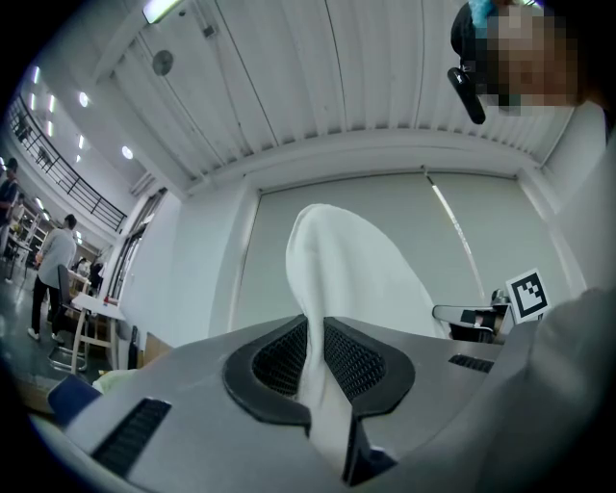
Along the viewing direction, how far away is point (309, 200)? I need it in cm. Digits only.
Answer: 124.7
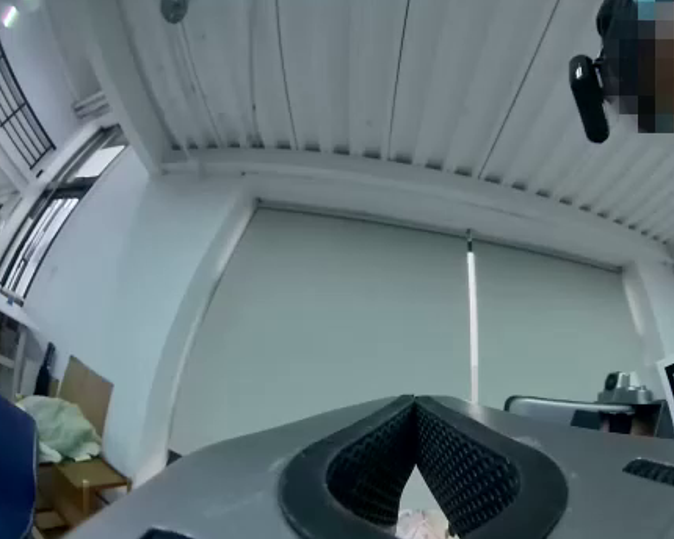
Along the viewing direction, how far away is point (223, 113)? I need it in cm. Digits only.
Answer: 166.0
